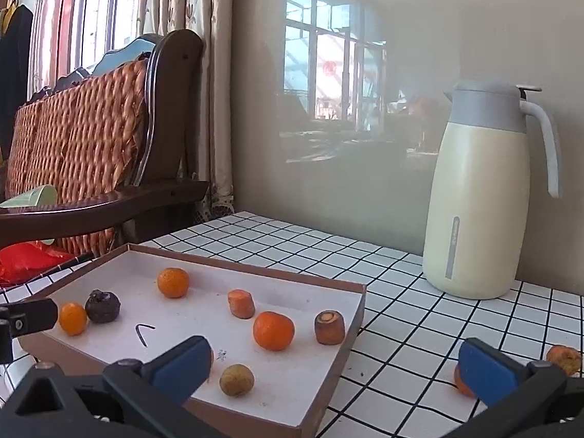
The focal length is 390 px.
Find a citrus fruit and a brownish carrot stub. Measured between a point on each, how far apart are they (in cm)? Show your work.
Citrus fruit: pixel (272, 328), depth ≈ 34.5 cm
Brownish carrot stub: pixel (329, 326), depth ≈ 36.3 cm
Gap in the image plane ≈ 5.2 cm
Depth gap = 36.3 - 34.5 = 1.8 cm
Straight-line distance = sqrt(gap in the image plane^2 + depth gap^2) = sqrt(5.2^2 + 1.8^2) = 5.5 cm
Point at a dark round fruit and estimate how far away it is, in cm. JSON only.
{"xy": [103, 305], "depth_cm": 36.4}
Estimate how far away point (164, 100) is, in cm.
68.8
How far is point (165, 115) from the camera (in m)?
0.700
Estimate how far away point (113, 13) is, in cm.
119.5
